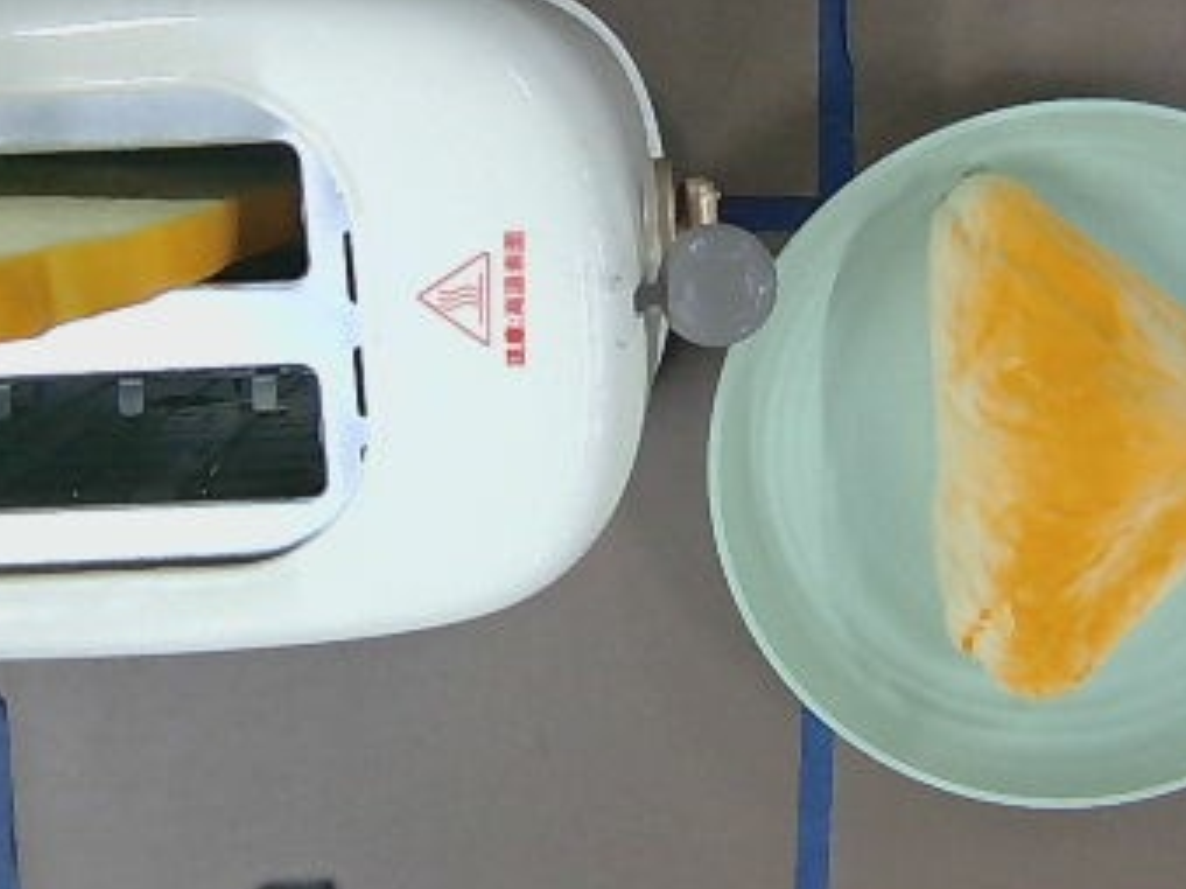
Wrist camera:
1. What's the z-distance of the toaster located at (x=372, y=432) from the camera? Use cm. Roughly is fine.
30 cm
2. How wide is the small grey knob located at (x=722, y=285) from the gripper's point of view? Use cm. Roughly is fine.
2 cm
3. Guess how far the small grey knob located at (x=722, y=285) is from the lens. Use cm. Roughly is fine.
31 cm
